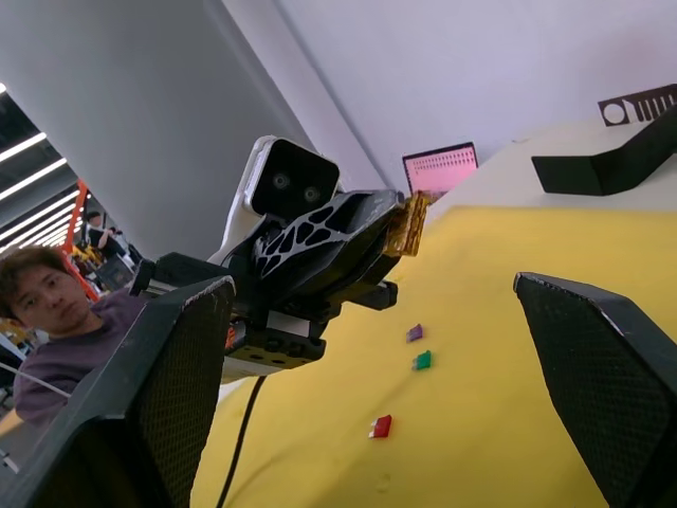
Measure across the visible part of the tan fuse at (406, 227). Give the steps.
Real size ~ 1.9 cm
Edge pixels: (396, 256), (421, 191)
Apparent size = sqrt((421 - 396)**2 + (256 - 191)**2) = 70 px
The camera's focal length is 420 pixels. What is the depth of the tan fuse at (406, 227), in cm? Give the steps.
Depth = focal length * real size / apparent size = 420 * 1.9 / 70 = 11.4 cm
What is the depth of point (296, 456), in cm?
35.7
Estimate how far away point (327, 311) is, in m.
0.17
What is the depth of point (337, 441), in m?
0.34
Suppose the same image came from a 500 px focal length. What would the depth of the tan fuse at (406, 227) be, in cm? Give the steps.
Depth = focal length * real size / apparent size = 500 * 1.9 / 70 = 13.6 cm
